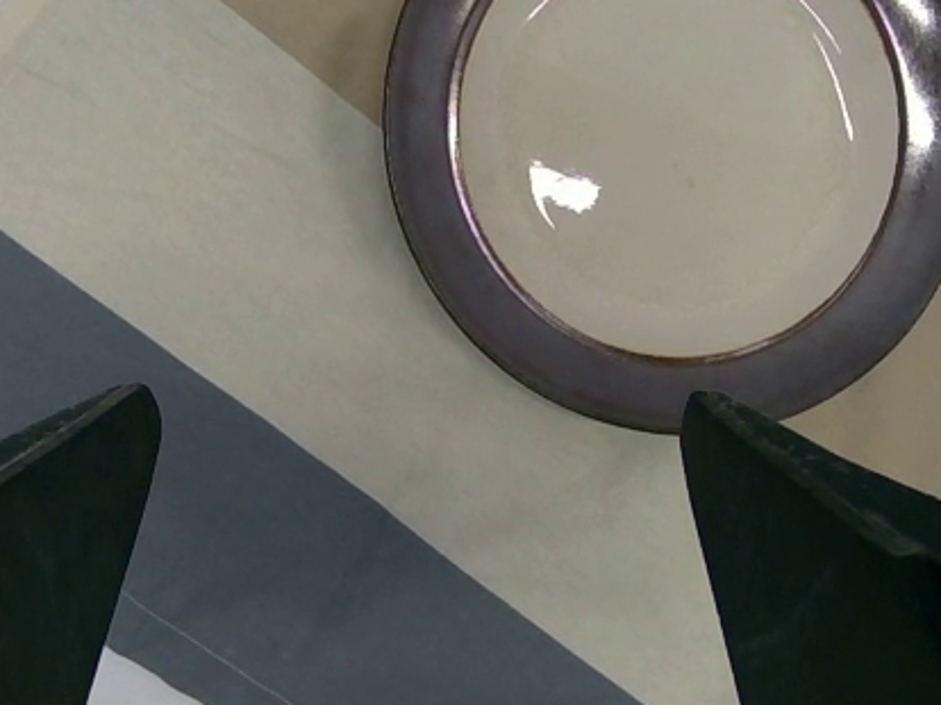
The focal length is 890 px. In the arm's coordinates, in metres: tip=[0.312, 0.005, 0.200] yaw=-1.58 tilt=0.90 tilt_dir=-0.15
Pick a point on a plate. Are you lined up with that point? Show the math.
Plate: at (685, 119)
Going straight down, the gripper lands at: (354, 353)
Error right in the image ≈ 0.121 m
Error up in the image ≈ 0.087 m
Image right, in the arm's axes = (cos(yaw), sin(yaw)) = (cos(-1.58), sin(-1.58)) = (-0.009, -1.000)
Image up, in the arm's axes = (-sin(yaw), cos(yaw)) = (1.000, -0.009)
Move = error right × image right + error up × image up = 0.121 × (-0.009, -1.000) + 0.087 × (1.000, -0.009) = (0.086, -0.122) m
Goal = tip + move = (0.312, 0.005) + (0.086, -0.122) = (0.398, -0.117) m
Length of the move = √(0.086² + (-0.122)²) = 0.149 m
Lined up (within 0.02 m)? 0.149 ≥ 0.02, so no
